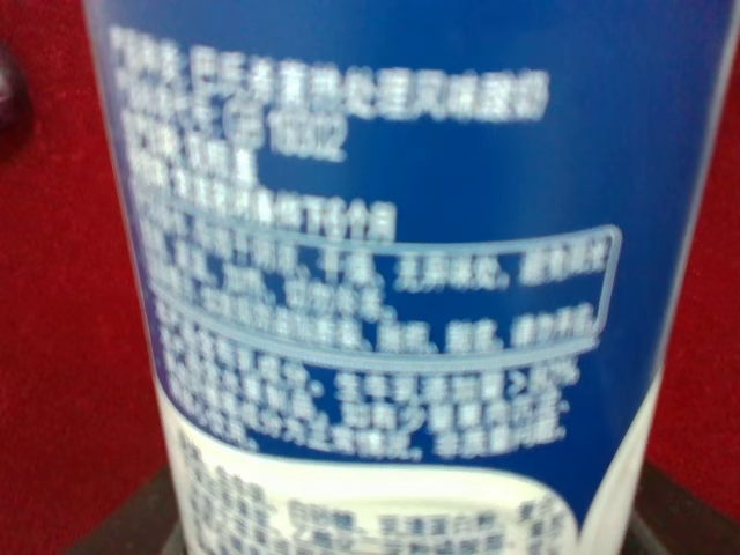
How far does the camera sit from the spot at x=68, y=520? A rough figure will do.

0.36 metres

What's the range from the camera to the spot at x=95, y=429? A rough figure will do.

0.36 metres

distance camera the spot at x=4, y=87
A rough figure will do.

0.35 metres

What's the depth to the spot at x=263, y=523? A rough figure will do.

0.07 metres

Camera-to-spot at x=639, y=504 range? A rough figure will do.

0.08 metres

